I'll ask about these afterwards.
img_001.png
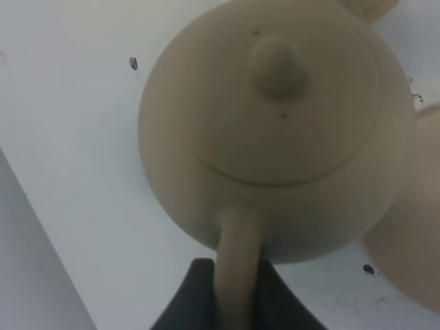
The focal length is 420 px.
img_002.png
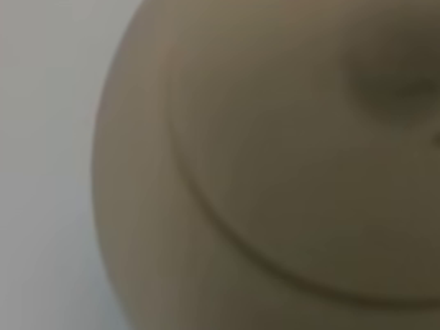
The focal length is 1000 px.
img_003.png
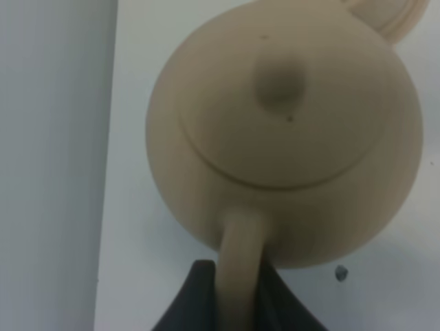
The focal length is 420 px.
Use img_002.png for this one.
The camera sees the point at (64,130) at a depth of 0.26 meters.
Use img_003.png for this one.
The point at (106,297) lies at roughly 0.27 meters from the camera.
